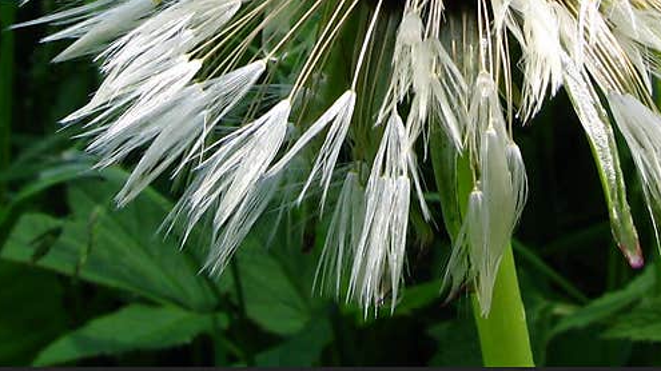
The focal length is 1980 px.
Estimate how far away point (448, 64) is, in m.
0.097
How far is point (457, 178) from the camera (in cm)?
9.8
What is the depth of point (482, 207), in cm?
9.4
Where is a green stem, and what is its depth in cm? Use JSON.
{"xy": [505, 294], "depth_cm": 10.0}
